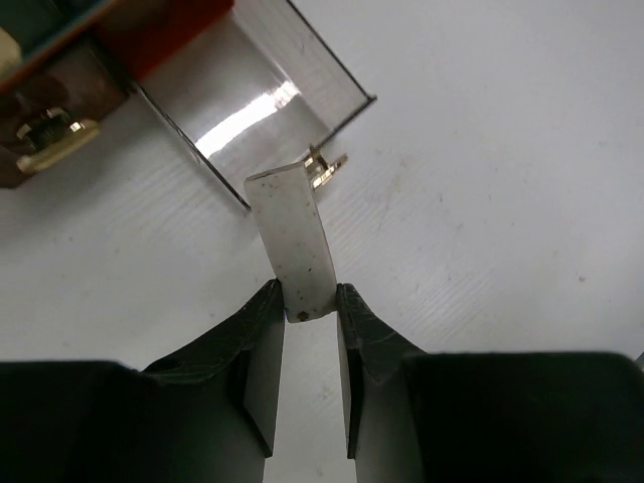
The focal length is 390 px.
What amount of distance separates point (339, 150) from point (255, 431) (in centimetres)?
19.1

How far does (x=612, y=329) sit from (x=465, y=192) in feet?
0.536

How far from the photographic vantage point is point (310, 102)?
243 mm

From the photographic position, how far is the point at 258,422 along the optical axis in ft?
0.300

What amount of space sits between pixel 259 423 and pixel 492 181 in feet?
0.785

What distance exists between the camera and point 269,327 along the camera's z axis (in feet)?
0.355

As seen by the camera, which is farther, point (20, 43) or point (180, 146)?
point (180, 146)

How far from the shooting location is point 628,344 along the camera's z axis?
0.303 metres

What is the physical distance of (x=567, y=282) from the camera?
11.35 inches

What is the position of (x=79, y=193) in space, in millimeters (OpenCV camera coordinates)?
(-135, -30, 216)

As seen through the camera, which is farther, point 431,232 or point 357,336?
point 431,232

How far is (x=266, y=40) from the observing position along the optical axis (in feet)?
0.774

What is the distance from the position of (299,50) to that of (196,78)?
0.064 m

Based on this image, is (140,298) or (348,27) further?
(348,27)

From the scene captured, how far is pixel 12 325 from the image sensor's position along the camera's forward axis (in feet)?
0.690

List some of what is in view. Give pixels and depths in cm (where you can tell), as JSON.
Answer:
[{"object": "brass knob", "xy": [327, 169]}, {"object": "clear drawer", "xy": [267, 91]}, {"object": "pale strip", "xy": [299, 236], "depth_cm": 12.9}]

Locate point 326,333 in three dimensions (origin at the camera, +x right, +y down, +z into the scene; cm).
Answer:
(0.1, 5.5, 24.9)

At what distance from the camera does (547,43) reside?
0.918ft
